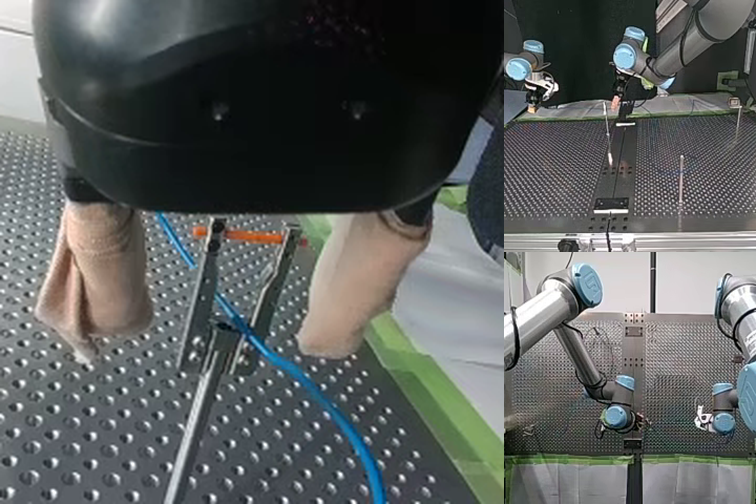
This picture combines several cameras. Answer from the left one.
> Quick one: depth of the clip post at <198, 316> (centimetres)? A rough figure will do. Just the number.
23
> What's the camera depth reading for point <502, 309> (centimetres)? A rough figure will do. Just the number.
67
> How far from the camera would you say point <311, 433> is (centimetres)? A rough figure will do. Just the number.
39
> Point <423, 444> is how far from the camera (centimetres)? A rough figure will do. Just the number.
41
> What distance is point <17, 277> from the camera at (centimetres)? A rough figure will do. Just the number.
46
